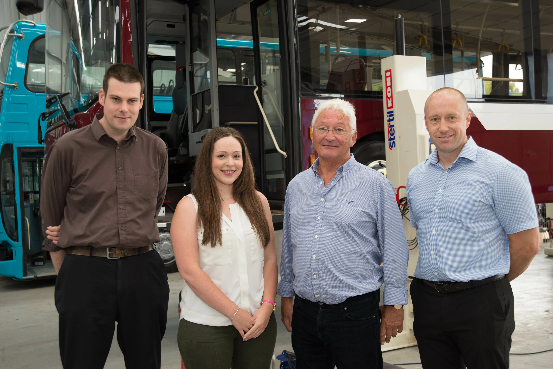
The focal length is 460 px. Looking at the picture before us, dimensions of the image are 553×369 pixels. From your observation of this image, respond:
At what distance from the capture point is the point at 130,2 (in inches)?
148

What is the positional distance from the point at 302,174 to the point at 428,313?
2.65 ft

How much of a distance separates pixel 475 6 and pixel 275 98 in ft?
7.70

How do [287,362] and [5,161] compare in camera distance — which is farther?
[5,161]

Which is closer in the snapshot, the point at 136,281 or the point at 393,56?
the point at 136,281

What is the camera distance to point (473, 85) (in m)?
4.66

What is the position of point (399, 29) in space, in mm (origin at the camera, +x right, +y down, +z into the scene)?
(890, -1123, 3351)

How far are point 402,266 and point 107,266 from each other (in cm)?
130

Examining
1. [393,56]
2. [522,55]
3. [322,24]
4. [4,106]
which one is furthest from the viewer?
[4,106]

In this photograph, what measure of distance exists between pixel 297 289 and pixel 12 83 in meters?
6.17

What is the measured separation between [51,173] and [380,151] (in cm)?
321

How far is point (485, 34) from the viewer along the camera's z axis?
481 centimetres

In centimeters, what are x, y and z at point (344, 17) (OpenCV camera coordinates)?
(63, -157, 434)

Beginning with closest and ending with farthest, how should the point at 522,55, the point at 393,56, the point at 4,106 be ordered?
the point at 393,56
the point at 522,55
the point at 4,106

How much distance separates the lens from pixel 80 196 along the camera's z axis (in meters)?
2.12

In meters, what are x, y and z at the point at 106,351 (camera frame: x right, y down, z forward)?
(-0.79, 0.78, 2.15)

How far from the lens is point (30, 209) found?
6.55 m

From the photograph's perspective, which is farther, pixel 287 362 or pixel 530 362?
pixel 530 362

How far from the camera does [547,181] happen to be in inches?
196

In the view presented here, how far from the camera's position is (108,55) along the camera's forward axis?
3.88m

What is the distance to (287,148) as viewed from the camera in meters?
3.79

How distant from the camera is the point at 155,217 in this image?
2355 millimetres

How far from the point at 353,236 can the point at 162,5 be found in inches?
173
